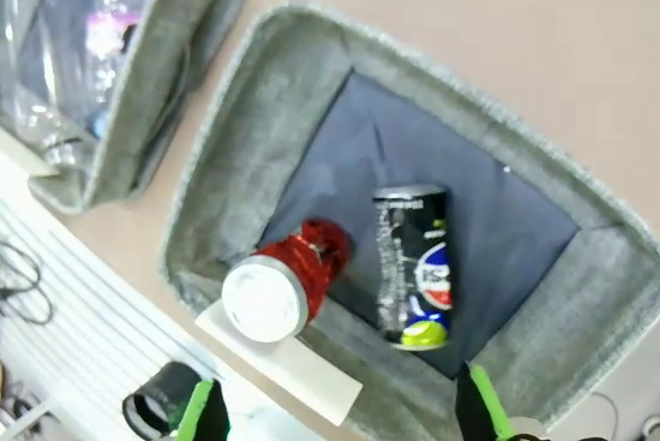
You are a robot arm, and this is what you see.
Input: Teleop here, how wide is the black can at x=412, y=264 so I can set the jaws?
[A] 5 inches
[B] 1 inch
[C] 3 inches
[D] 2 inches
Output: [D] 2 inches
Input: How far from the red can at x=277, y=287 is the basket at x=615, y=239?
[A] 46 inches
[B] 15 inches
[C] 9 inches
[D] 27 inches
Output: [C] 9 inches
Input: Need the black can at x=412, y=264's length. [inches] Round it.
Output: 4 inches
